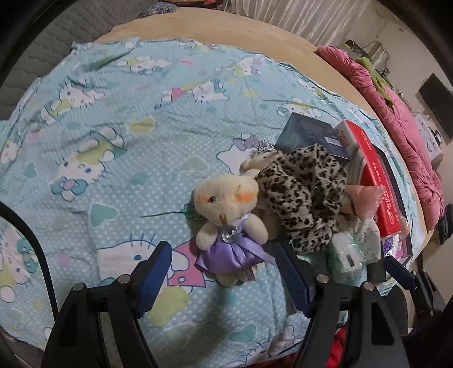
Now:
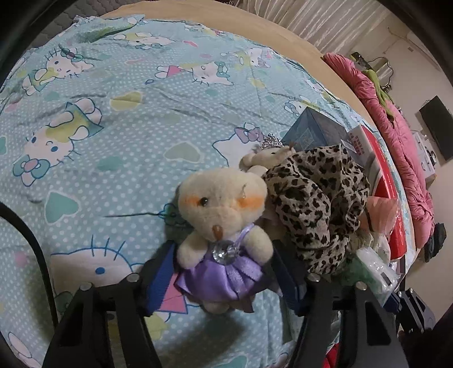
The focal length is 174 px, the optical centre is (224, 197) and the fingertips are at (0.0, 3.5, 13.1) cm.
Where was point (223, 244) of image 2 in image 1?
[229, 228]
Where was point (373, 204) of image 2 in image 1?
[356, 192]
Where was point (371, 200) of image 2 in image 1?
[355, 188]
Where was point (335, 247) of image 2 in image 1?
[320, 228]
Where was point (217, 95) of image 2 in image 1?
[216, 112]
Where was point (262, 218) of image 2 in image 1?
[258, 208]
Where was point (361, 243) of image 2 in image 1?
[349, 225]
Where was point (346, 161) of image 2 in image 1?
[324, 157]
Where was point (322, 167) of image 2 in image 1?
[301, 164]
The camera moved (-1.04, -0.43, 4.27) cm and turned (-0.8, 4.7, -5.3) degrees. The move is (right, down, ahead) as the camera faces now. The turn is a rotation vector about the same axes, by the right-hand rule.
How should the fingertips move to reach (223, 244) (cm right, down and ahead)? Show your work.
In image 1: (229, 228)
Lens distortion: small
Without the rotation = (229, 228) rotated by (0.8, -4.7, 5.3) degrees = (212, 225)
Shift in y = 225 - 244 = -19 px
Pixels from centre = 225 - 197 = 28 px
Depth = (focal length * move down - pixels from centre * move ahead) / shift = (174 * (-0.43) - 28 * 4.27) / (-19) = (-74.82 - 119.56) / (-19) = -194.38 / (-19) = 10.2 cm
Right of the camera = (x - centre x) * depth / focal length = (223 - 224) * 10.2 / 174 = -0.1 cm
Down from the camera = (y - centre y) * depth / focal length = (244 - 197) * 10.2 / 174 = 2.8 cm
From the fingertips = (right, down, depth) - fingertips = (-0.1, 2.8, 10.2) - (0.0, 3.5, 13.1) = (-0.1, -0.7, -2.9) cm
Between the fingers? maybe
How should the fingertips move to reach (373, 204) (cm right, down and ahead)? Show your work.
In image 1: (356, 192)
Lens distortion: too large to triangulate
Depth ~ 12.3 cm
Right of the camera ~ 14.4 cm
Down from the camera ~ 0.6 cm
From the fingertips = (right, down, depth) - fingertips = (14.4, 0.6, 12.3) - (0.0, 3.5, 13.1) = (14.4, -2.9, -0.8) cm
Between the fingers? no
